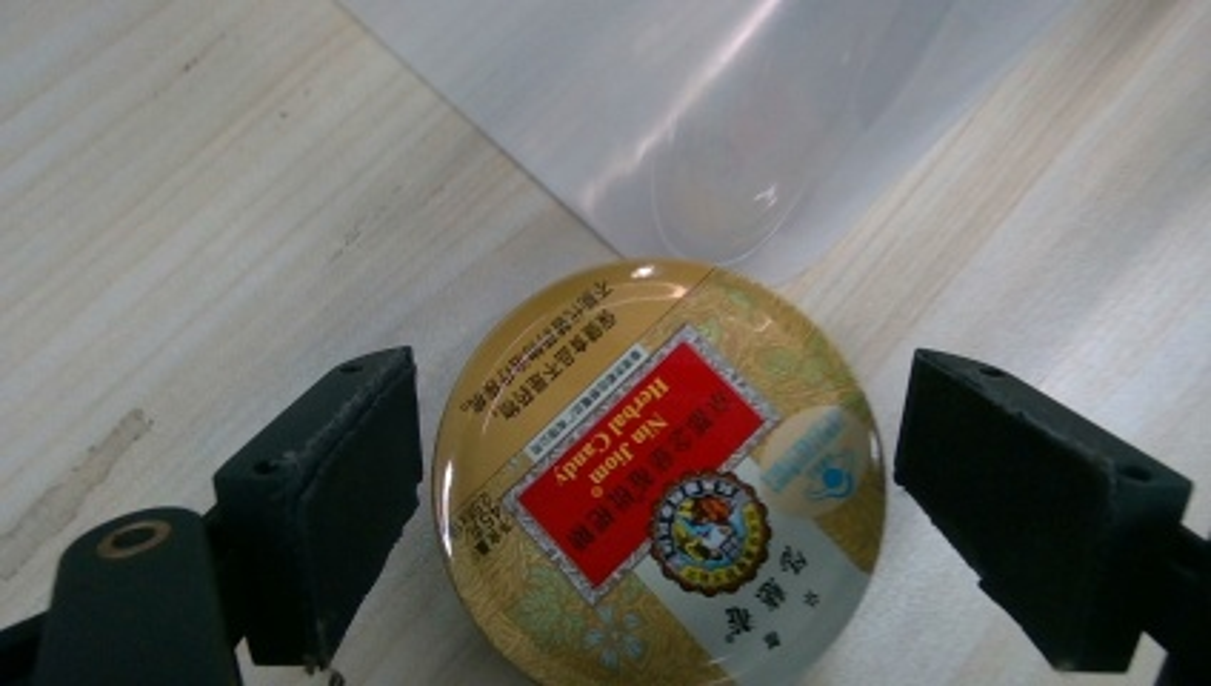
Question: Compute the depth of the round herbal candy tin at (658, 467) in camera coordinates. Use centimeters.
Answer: 9.6 cm or so.

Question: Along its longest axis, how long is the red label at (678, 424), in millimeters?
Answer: Approximately 36 mm.

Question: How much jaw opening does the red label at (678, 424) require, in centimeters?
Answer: 1.4 cm or so.

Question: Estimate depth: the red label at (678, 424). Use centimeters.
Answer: It's about 9.7 cm away.

